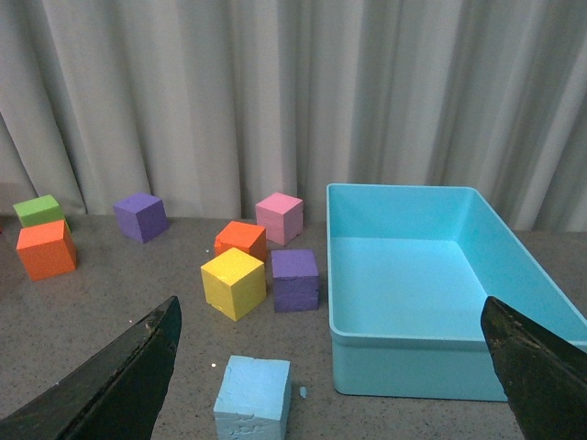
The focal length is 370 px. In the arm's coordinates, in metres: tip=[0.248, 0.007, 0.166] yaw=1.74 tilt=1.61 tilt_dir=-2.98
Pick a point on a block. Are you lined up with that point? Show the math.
Block: pixel (251, 407)
Where the gripper would land, going straight down: below the picture
Offset right in the picture ≈ -0.051 m
Offset up in the picture ≈ 0.123 m
Picture right, in the arm's axes = (cos(yaw), sin(yaw)) = (cos(1.74), sin(1.74)) = (-0.168, 0.986)
Picture up, in the arm's axes = (-sin(yaw), cos(yaw)) = (-0.986, -0.168)
Move = offset right * picture right + offset up * picture up = -0.051 * (-0.168, 0.986) + 0.123 * (-0.986, -0.168) = (-0.113, -0.071) m
Goal = tip + move = (0.248, 0.007) + (-0.113, -0.071) = (0.135, -0.064) m
Distance to move = sqrt((-0.113)^2 + (-0.071)^2) = 0.133 m
Lined up (within 0.02 m)? 0.133 >= 0.02, so no
